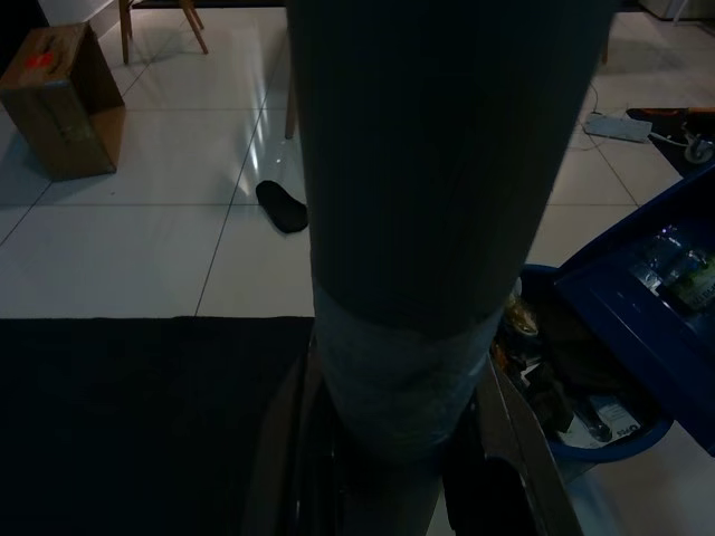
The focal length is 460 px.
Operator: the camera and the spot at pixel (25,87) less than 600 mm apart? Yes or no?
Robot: No
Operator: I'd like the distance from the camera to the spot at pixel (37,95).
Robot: 1023 mm
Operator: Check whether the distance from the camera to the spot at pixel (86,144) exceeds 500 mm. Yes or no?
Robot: Yes
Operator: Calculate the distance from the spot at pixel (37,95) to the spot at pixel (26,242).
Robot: 335 mm
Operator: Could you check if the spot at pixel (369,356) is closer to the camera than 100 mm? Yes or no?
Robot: Yes
